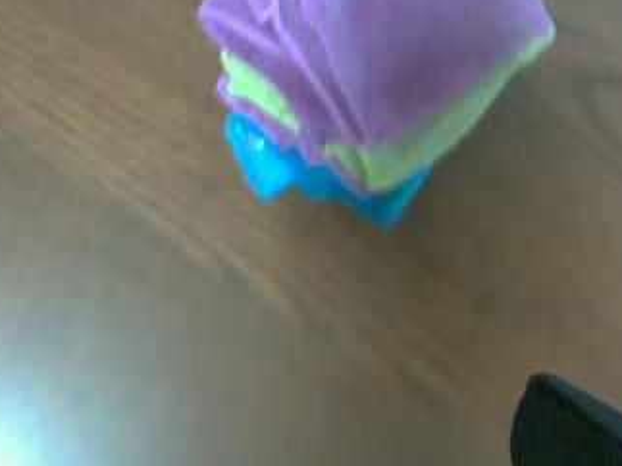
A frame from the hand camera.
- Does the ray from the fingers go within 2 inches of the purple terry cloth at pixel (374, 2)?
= no
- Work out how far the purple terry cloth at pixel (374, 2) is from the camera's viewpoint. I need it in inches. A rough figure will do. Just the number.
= 10
